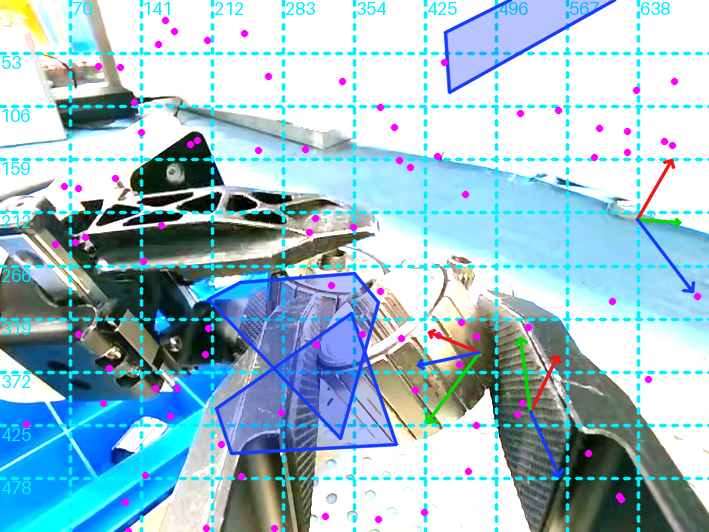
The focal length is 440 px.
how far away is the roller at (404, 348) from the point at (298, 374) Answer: 2.3cm
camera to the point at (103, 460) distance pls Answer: 22.2cm
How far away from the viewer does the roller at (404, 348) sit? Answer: 8.5cm
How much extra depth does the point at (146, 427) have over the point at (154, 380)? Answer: 7.9cm
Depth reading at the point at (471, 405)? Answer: 9.2cm
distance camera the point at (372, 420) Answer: 9.6cm
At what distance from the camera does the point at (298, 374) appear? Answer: 7.2cm
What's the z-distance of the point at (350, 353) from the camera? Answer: 9.7cm
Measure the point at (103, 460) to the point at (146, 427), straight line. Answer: 2.9cm
